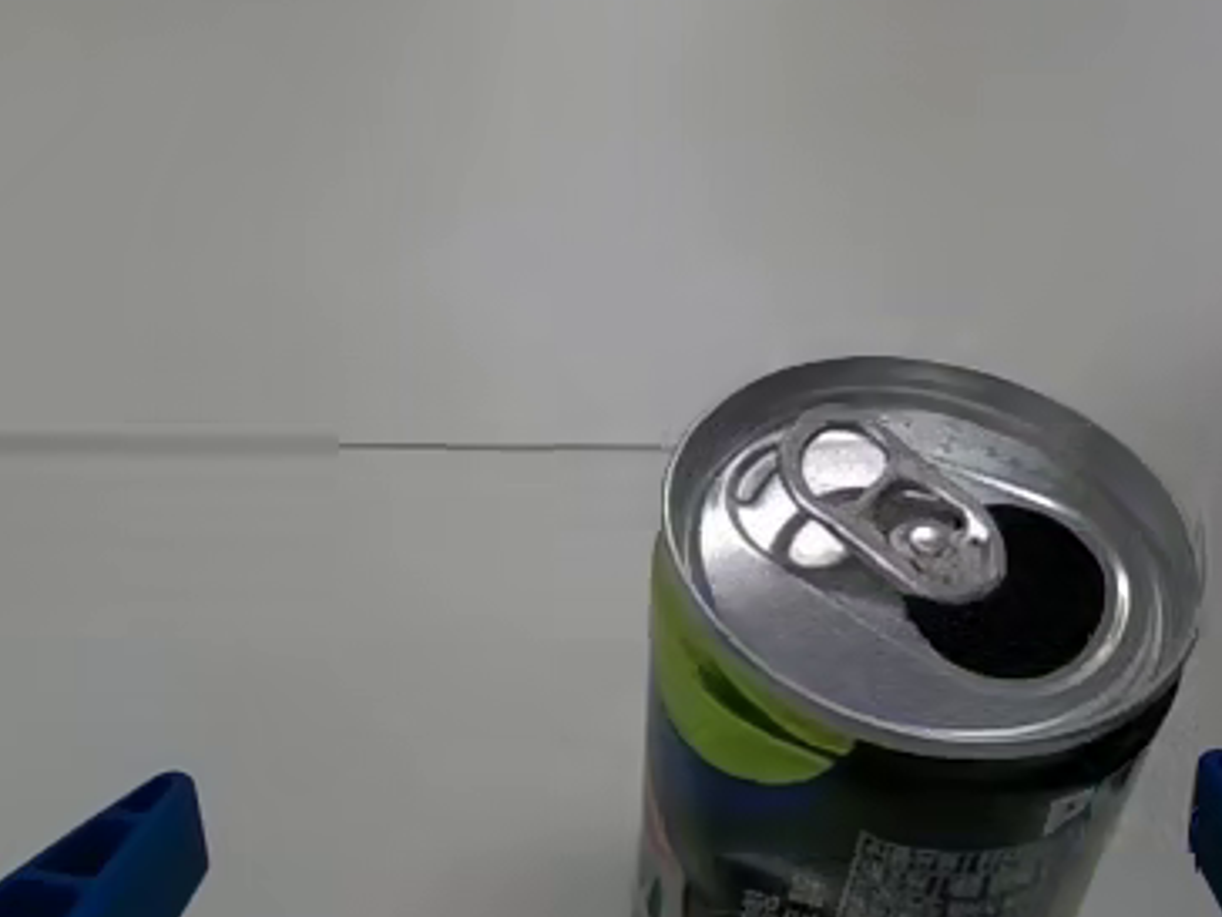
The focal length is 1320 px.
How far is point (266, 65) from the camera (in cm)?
40.7
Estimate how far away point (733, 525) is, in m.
0.126
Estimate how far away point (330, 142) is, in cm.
37.6
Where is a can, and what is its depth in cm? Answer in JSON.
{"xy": [898, 696], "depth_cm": 11.3}
